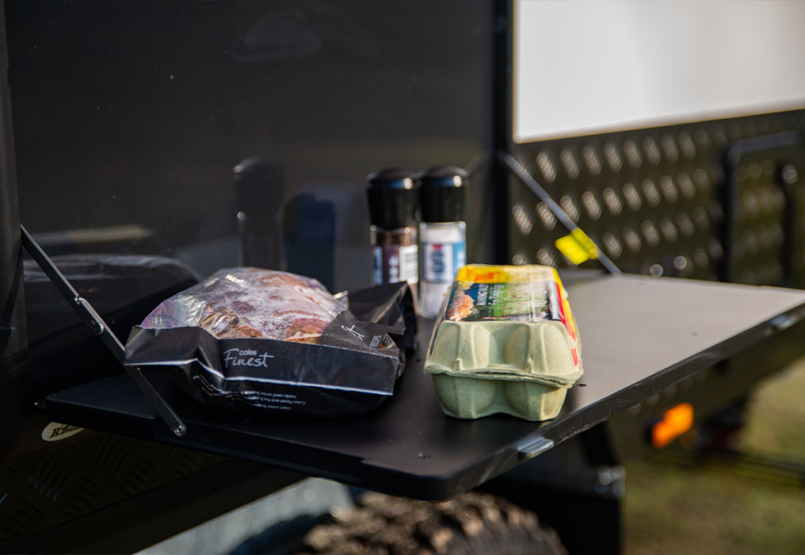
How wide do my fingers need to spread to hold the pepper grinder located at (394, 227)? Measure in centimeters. roughly 4.3 cm
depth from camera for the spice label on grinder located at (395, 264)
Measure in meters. It's roughly 1.176 m from the lens.
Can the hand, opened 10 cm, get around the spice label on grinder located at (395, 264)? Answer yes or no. Yes.
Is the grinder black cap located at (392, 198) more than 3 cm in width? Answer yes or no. Yes.
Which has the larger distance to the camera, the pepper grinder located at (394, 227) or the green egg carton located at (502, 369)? The pepper grinder lies farther out.
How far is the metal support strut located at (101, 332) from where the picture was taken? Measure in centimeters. Estimated at 94.9 cm.
